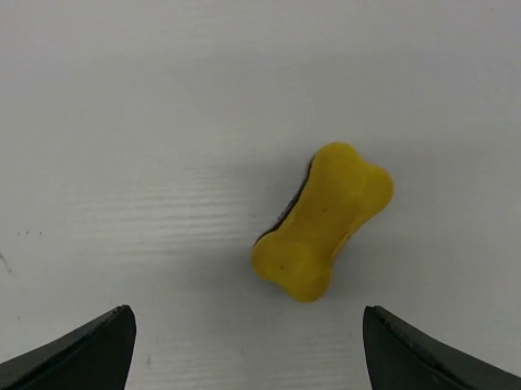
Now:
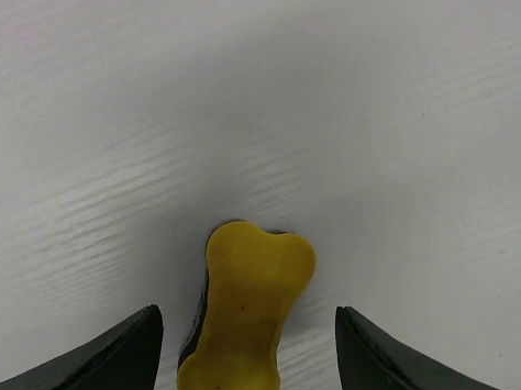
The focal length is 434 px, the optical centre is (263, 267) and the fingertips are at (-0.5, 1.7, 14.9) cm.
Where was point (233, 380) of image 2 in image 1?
[295, 266]
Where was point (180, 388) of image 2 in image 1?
[253, 256]
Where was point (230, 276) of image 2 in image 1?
[325, 181]
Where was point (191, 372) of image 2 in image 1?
[267, 247]
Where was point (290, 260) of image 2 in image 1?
[373, 187]
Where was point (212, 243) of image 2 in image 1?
[321, 152]
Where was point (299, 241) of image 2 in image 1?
[385, 175]
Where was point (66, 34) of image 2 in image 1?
out of view
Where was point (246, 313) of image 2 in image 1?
[325, 215]
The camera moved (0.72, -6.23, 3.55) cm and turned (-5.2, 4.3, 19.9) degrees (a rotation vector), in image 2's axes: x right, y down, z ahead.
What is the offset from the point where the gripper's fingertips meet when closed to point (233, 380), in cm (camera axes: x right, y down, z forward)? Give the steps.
Match in image 1: (295, 266)
Lens distortion: small
With the camera's turn undone = (295, 266) rotated by (5.2, -4.3, -19.9) degrees = (254, 222)
Disparity in y = 222 - 380 = -158 px
Pixels from centre = 222 - 267 = -45 px
Depth = (focal length * move down - pixels from centre * move ahead) / disparity = (434 * (-6.23) - (-45) * 3.55) / (-158) = (-2703.82 - (-159.75)) / (-158) = -2544.07 / (-158) = 16.1 cm
Right of the camera = (x - centre x) * depth / focal length = (233 - 263) * 16.1 / 434 = -1.1 cm
Down from the camera = (y - centre y) * depth / focal length = (380 - 267) * 16.1 / 434 = 4.2 cm
From the fingertips = (right, down, depth) - fingertips = (-1.1, 4.2, 16.1) - (-0.5, 1.7, 14.9) = (-0.6, 2.5, 1.2) cm
Would the fingertips close on that exact spot? no
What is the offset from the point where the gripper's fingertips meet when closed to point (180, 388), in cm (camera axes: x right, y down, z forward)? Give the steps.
Match in image 1: (253, 256)
Lens distortion: small
With the camera's turn undone = (253, 256) rotated by (5.2, -4.3, -19.9) degrees = (211, 227)
Disparity in y = 227 - 388 = -161 px
Pixels from centre = 227 - 267 = -40 px
Depth = (focal length * move down - pixels from centre * move ahead) / disparity = (434 * (-6.23) - (-40) * 3.55) / (-161) = (-2703.82 - (-142)) / (-161) = -2561.82 / (-161) = 15.9 cm
Right of the camera = (x - centre x) * depth / focal length = (180 - 263) * 15.9 / 434 = -3.0 cm
Down from the camera = (y - centre y) * depth / focal length = (388 - 267) * 15.9 / 434 = 4.4 cm
From the fingertips = (right, down, depth) - fingertips = (-3.0, 4.4, 15.9) - (-0.5, 1.7, 14.9) = (-2.5, 2.7, 1.0) cm
Would the fingertips close on that exact spot? no
